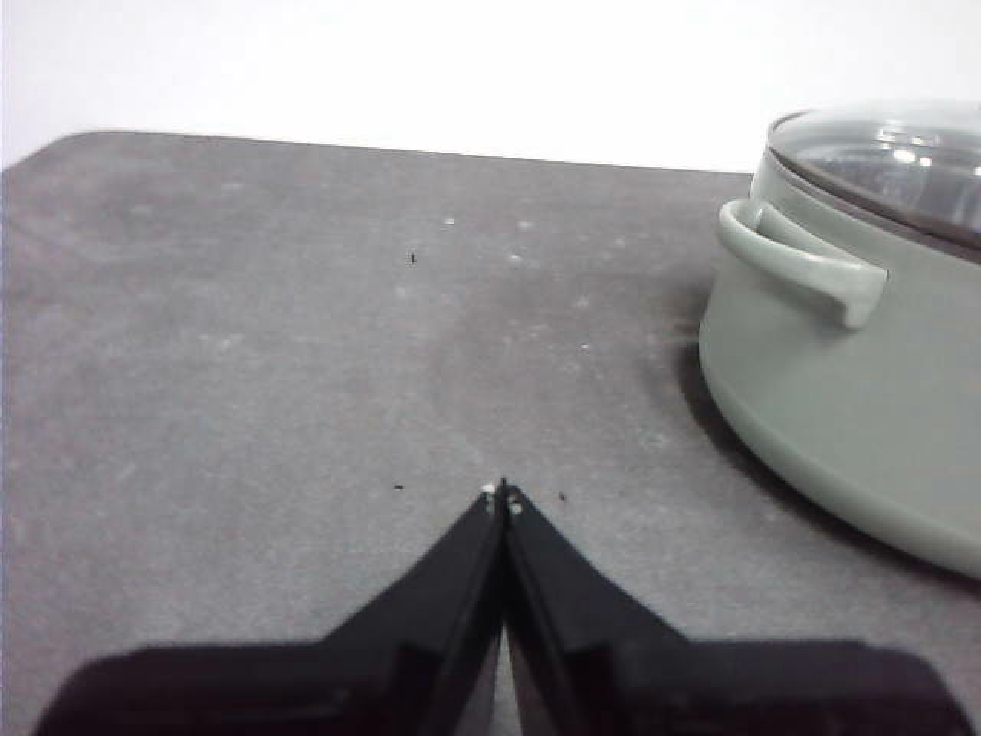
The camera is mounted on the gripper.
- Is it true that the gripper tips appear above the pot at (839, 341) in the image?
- No.
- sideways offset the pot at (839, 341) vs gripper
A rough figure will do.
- From here, 129 mm right.
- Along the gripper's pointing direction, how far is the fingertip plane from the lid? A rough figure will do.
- Looks like 282 mm.
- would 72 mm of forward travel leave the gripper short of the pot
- Yes
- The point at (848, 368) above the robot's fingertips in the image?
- Yes.
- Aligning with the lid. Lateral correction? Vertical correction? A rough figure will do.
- Jog 220 mm right and 45 mm up.
